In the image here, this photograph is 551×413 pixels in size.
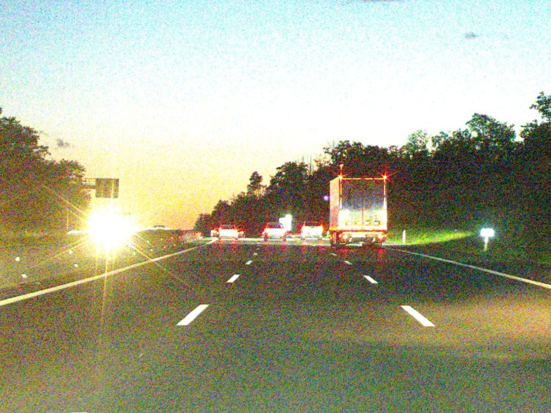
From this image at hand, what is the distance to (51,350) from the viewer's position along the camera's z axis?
2085cm

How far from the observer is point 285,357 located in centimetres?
1977

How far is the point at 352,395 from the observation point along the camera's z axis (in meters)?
15.5

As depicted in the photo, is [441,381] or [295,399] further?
[441,381]

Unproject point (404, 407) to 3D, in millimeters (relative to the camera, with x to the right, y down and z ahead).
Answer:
(1029, 1597, 14842)

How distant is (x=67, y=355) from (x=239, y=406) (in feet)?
18.2

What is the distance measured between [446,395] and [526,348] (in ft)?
19.1

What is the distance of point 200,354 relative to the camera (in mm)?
20080

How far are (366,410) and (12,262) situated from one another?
26950 millimetres

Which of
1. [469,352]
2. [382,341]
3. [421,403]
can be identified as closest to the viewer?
[421,403]

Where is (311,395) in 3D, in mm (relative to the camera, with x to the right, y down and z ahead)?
(301, 1577, 15592)

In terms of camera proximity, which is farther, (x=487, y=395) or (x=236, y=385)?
(x=236, y=385)

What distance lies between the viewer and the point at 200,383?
55.2 feet

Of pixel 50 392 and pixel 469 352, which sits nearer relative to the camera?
pixel 50 392

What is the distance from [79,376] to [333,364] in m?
2.98

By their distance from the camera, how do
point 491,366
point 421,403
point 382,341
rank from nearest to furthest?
point 421,403 → point 491,366 → point 382,341

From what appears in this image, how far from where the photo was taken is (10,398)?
15.6 meters

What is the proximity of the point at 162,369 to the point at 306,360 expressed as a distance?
1.81 meters

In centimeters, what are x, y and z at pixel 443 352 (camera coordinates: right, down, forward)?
(188, 163, 2082)

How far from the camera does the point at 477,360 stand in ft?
63.7

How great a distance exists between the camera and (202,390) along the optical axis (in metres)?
16.1

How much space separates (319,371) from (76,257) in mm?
33873

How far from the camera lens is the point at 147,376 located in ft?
57.1
